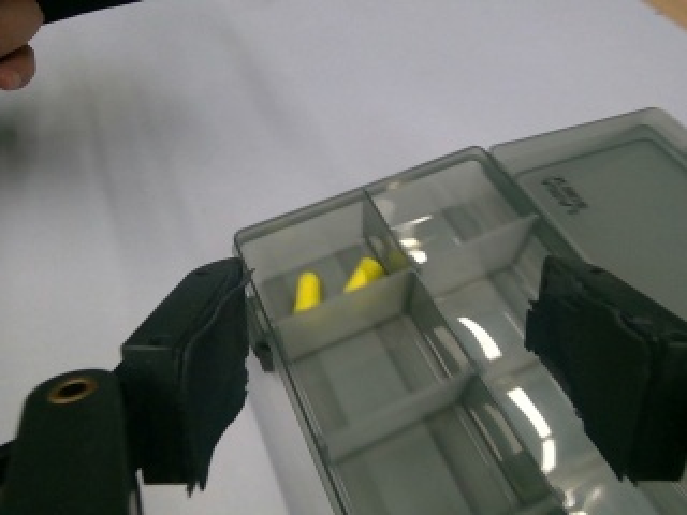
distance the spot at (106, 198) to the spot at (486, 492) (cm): 25.2
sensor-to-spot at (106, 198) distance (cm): 27.6
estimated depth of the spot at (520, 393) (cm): 20.4
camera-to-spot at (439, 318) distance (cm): 19.1
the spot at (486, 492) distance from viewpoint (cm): 18.4
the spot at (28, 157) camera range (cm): 29.6
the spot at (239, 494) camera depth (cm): 18.7
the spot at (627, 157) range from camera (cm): 26.9
